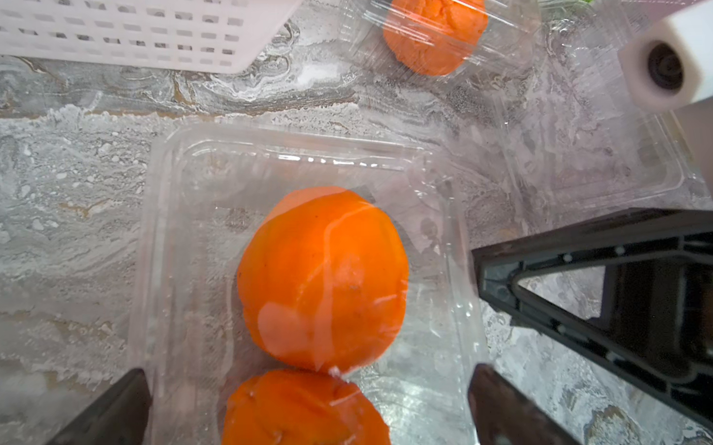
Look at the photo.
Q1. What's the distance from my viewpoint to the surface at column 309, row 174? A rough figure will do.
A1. 0.20 meters

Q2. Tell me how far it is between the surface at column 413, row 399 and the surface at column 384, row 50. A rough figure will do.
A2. 0.23 meters

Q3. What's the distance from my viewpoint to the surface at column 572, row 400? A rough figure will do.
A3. 0.25 meters

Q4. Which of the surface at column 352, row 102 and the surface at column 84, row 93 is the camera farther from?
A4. The surface at column 352, row 102

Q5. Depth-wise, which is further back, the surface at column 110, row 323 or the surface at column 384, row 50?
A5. The surface at column 384, row 50

